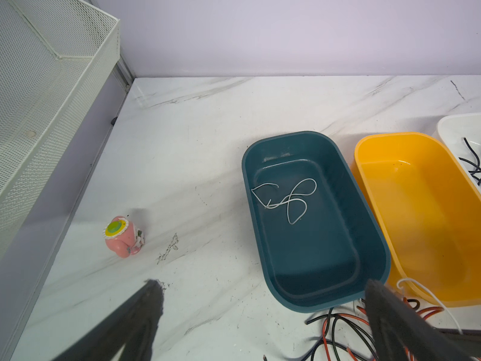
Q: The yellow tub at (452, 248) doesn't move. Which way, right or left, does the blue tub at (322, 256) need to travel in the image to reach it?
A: right
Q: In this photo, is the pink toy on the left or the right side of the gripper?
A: left
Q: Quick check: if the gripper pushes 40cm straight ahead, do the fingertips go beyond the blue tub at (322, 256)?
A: yes
